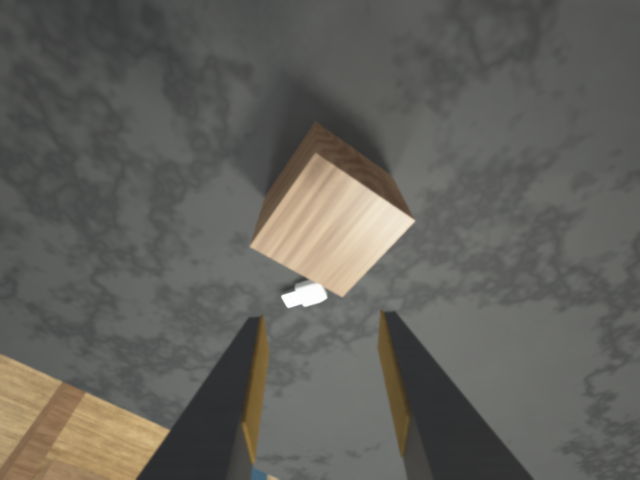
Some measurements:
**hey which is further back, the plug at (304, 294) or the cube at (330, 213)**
The plug.

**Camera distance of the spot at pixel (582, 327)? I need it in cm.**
Approximately 28.0 centimetres.

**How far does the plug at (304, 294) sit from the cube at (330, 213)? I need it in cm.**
Approximately 10.4 centimetres.

